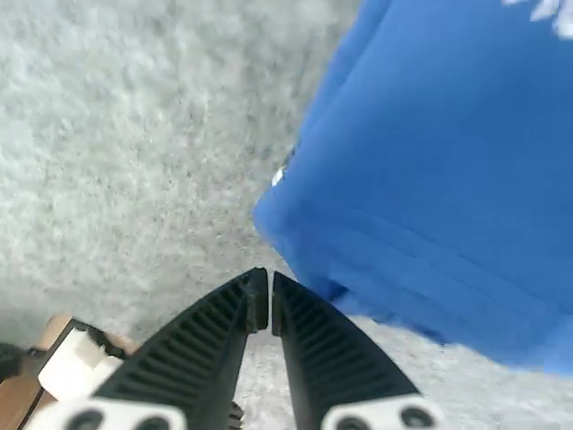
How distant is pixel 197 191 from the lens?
17.0cm

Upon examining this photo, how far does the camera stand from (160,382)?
3.32 inches

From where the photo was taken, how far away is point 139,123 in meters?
0.155

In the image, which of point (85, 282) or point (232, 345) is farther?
point (85, 282)

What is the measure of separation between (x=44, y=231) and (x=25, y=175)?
1.33 inches

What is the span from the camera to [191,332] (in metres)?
0.100

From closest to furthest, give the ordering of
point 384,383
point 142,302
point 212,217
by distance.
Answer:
point 384,383
point 212,217
point 142,302

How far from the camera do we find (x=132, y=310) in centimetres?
22.4

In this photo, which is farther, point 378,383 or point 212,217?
point 212,217

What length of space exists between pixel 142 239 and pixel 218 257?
0.037 m

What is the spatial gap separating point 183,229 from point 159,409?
0.116 meters

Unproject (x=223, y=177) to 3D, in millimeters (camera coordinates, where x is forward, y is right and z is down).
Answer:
(163, -29, -15)

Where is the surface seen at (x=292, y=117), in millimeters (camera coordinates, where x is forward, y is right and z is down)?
(142, -1, -34)

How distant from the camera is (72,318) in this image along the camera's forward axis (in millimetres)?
244

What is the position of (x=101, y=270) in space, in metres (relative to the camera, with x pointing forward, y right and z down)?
(0.211, -0.101, 0.029)

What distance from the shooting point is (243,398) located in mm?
264

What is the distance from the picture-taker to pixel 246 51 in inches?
5.13

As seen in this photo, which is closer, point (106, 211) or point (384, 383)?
point (384, 383)

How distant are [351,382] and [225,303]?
0.043 meters

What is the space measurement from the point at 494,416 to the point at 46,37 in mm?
281

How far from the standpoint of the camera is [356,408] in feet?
0.255

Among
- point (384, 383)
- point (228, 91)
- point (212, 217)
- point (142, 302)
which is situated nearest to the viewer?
point (384, 383)

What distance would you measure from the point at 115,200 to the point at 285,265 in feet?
0.267
